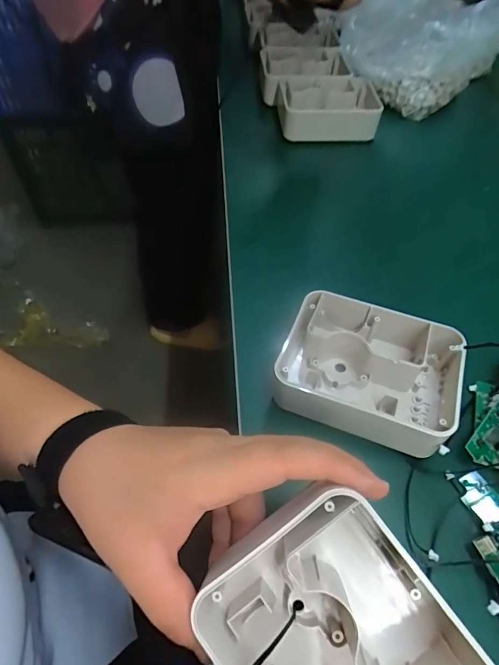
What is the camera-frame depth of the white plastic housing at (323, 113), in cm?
56.3
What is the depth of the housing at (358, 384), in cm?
32.0
